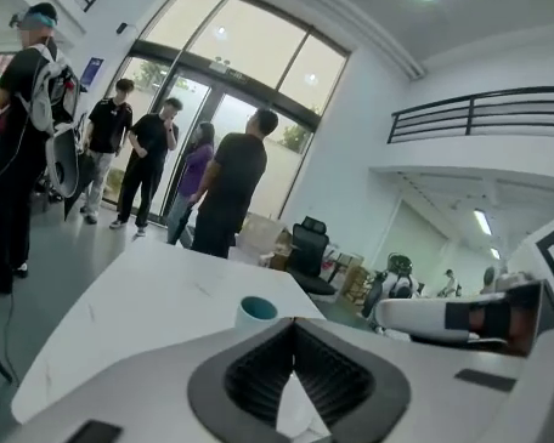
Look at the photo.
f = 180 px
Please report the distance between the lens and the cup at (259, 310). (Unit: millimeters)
364 millimeters
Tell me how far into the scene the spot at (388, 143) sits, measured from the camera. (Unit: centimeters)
293.1 centimeters
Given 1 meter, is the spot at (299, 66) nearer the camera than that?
no
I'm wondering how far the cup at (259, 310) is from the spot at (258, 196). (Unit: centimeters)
278.9 centimeters
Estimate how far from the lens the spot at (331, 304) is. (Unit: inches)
101.1 inches
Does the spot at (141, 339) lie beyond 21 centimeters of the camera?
yes
